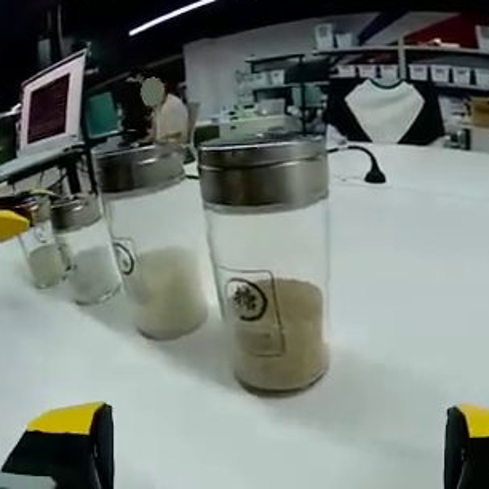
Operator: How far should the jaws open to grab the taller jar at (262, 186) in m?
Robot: Looks like 0.048 metres.
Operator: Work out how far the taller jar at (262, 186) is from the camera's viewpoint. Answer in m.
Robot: Around 0.117 metres.
